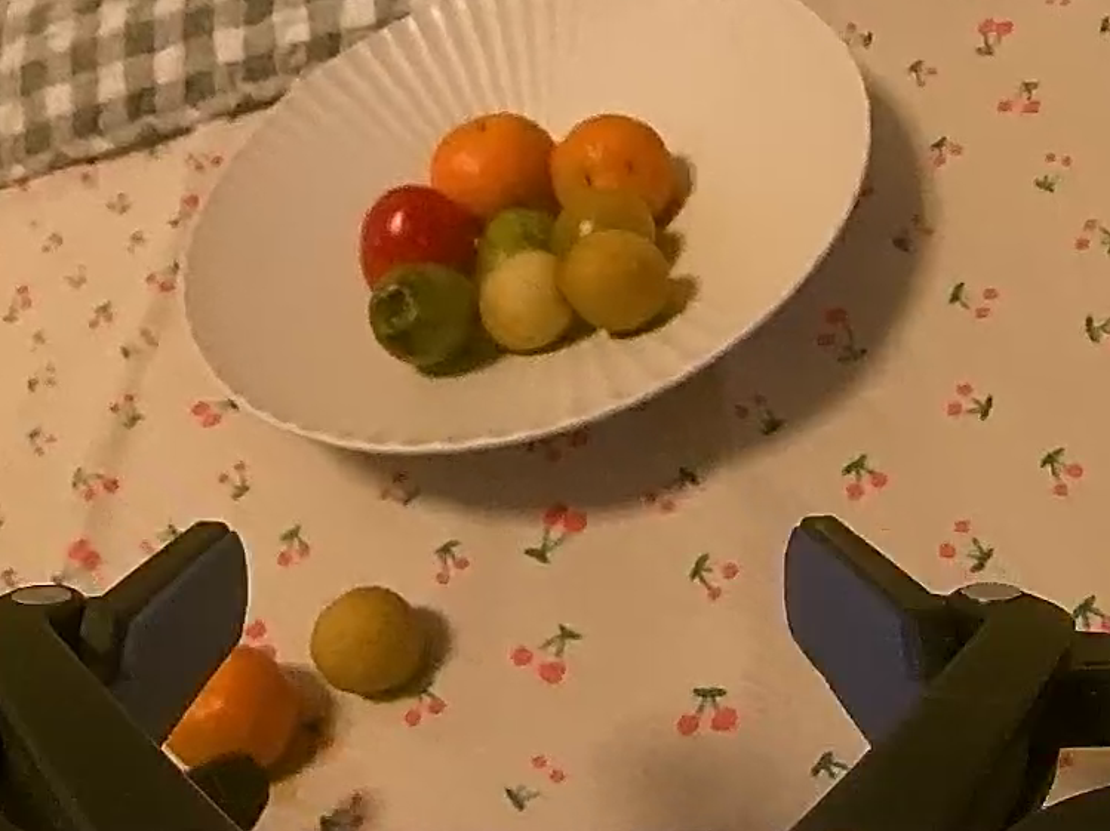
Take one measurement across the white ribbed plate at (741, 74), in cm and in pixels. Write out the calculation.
True size ≈ 20.9 cm
Endpoints: (198, 344), (858, 72)
Size in pixels = sqrt((858 - 198)^2 + (344 - 72)^2) = 714 px
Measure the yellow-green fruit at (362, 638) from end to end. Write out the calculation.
True size ≈ 2.7 cm
Endpoints: (329, 605), (408, 683)
Size in pixels = sqrt((408 - 329)^2 + (683 - 605)^2) = 111 px
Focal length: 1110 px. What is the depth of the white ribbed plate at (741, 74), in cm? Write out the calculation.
Distance = focal length * true size / size in pixels = 1110 * 20.9 / 714 = 32.5 cm
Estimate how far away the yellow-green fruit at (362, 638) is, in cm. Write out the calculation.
Distance = focal length * true size / size in pixels = 1110 * 2.7 / 111 = 27.0 cm
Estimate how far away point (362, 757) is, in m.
0.246
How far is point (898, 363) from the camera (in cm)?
28.0
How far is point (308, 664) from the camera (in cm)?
27.1
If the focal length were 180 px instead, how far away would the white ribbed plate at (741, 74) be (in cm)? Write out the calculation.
Distance = focal length * true size / size in pixels = 180 * 20.9 / 714 = 5.3 cm
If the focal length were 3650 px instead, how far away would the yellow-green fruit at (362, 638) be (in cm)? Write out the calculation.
Distance = focal length * true size / size in pixels = 3650 * 2.7 / 111 = 88.8 cm
